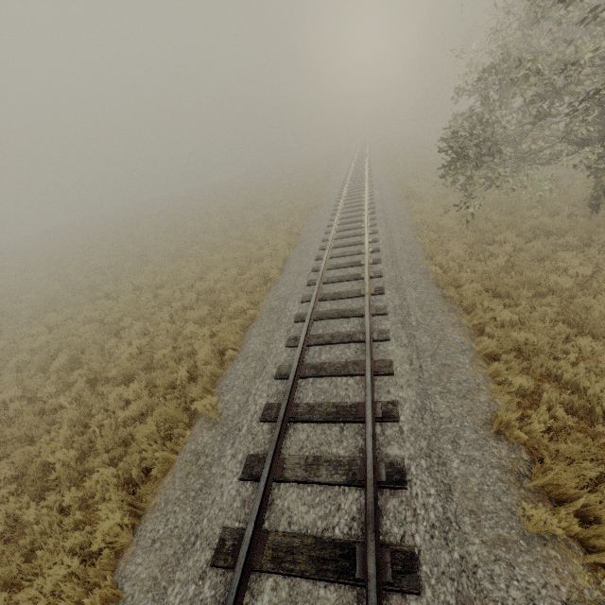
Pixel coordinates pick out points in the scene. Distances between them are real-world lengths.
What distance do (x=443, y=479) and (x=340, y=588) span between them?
6.22ft

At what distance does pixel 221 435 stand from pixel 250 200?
93.5 ft

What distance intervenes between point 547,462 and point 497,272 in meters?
6.78

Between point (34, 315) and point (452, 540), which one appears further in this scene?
point (34, 315)

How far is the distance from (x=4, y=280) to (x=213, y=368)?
27441 mm

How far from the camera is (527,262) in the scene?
8.76 meters

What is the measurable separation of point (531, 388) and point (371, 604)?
170 inches

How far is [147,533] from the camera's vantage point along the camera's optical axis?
14.8 ft

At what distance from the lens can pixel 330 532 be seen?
3.88 meters

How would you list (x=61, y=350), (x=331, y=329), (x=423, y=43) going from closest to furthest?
1. (x=331, y=329)
2. (x=61, y=350)
3. (x=423, y=43)

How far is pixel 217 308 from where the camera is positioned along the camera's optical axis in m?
11.3

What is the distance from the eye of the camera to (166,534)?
14.6 feet

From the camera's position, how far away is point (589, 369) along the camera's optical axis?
5.78 metres

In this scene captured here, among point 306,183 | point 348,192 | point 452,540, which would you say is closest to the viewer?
point 452,540

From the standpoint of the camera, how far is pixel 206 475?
5129mm

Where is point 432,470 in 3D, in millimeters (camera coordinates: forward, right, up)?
(4305, 1850, -2388)

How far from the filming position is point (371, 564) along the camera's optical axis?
3.32 m

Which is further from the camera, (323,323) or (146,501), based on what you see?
(323,323)

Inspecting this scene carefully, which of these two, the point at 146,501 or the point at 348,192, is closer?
the point at 146,501

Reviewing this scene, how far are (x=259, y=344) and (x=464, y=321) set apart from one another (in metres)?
5.24

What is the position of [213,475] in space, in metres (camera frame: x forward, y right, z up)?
(5.10, -1.51, -2.91)

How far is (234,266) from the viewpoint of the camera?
14.8 m

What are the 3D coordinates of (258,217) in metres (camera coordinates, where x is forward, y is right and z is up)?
(22.77, -3.31, 6.37)
